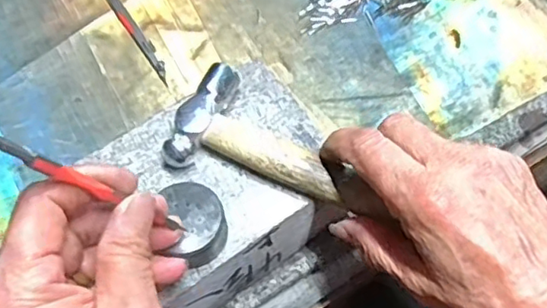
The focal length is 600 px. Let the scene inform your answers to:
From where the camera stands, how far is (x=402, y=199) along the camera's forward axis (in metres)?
0.243

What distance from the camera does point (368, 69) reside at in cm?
42.0

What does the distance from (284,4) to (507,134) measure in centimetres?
18.7

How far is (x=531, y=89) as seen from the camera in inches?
15.93

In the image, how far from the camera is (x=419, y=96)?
1.333 ft

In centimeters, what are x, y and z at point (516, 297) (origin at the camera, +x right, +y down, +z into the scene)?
(9.3, 5.5, 23.1)

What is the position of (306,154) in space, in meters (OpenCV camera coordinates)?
(0.016, 0.000, 0.303)

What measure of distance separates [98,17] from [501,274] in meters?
0.343

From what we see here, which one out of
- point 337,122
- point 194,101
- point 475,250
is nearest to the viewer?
point 475,250

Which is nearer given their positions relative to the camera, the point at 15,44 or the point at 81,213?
the point at 81,213

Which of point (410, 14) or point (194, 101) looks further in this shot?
point (410, 14)

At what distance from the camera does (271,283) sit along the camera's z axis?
1.117 ft

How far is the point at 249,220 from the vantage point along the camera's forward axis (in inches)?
11.98

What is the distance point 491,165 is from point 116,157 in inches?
7.58

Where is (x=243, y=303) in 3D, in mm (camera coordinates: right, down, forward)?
(-17, 84, 337)

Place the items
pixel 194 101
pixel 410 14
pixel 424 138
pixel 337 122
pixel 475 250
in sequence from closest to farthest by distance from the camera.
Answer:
pixel 475 250 < pixel 424 138 < pixel 194 101 < pixel 337 122 < pixel 410 14

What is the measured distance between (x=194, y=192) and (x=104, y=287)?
8.1 centimetres

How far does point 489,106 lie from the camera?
399mm

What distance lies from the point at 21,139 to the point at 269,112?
0.180 meters

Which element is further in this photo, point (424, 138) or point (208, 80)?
point (208, 80)

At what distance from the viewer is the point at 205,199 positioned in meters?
0.288

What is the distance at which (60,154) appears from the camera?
1.287ft

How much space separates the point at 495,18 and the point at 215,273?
0.923ft
